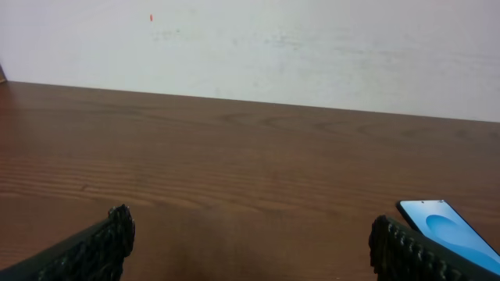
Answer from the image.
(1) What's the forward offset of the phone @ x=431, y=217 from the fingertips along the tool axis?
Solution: 0.179 metres
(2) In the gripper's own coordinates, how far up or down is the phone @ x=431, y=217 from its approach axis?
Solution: down: 0.160 metres
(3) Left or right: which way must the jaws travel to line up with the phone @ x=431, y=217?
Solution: right
